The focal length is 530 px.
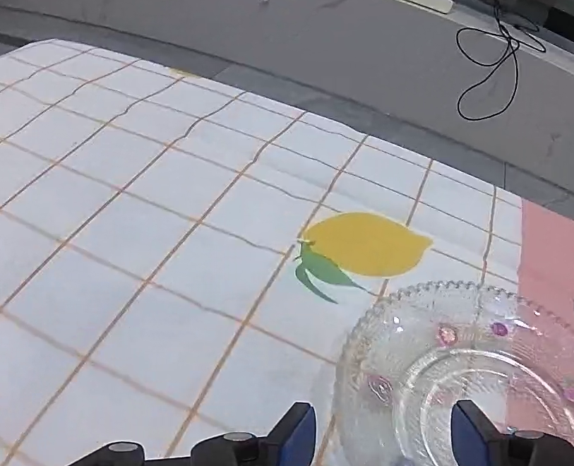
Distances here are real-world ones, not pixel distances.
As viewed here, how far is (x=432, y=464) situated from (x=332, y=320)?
78 mm

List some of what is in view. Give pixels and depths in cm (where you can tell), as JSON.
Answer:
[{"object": "long TV bench", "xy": [312, 1], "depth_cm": 124.1}, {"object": "clear glass plate", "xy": [495, 375]}]

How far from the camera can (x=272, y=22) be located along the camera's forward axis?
130.9cm

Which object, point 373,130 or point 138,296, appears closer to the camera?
point 138,296

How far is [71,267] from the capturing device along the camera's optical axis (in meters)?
0.229

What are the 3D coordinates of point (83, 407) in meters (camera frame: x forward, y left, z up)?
(0.178, 0.078, -0.061)

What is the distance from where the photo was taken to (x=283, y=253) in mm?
260

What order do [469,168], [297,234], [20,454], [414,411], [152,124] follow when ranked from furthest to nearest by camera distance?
[469,168], [152,124], [297,234], [414,411], [20,454]

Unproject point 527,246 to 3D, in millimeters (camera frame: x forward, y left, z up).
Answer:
(305, -149, -7)

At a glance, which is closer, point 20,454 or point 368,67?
point 20,454

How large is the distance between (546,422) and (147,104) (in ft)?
1.023

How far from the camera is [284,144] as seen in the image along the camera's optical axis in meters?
0.340

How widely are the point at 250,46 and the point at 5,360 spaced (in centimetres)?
130.0

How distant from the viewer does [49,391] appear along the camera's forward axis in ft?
0.591

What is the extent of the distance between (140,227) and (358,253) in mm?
111

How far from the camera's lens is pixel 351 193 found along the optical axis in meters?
0.310

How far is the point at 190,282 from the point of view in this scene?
0.771 ft

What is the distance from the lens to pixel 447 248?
0.287m
